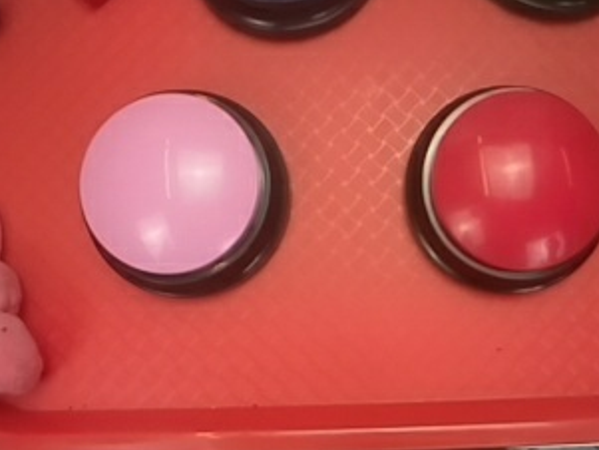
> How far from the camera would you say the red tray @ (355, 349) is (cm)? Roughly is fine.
28cm.
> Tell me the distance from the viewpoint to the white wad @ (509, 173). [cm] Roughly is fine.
No white wad in view, so I can't say.
